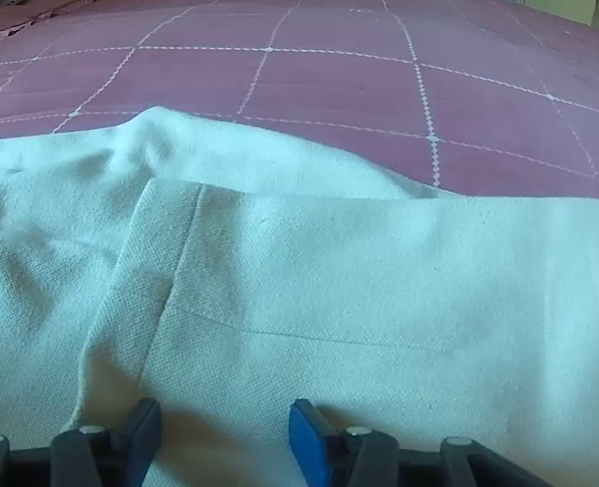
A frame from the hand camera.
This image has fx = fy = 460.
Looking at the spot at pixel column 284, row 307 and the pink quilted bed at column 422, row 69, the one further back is the pink quilted bed at column 422, row 69.
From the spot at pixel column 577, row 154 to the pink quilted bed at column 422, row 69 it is 17.1 cm.
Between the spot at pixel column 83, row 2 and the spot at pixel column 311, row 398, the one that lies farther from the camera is the spot at pixel column 83, row 2.
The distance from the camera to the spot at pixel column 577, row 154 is 33.5 cm.
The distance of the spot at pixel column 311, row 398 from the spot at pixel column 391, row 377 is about 2.7 cm.
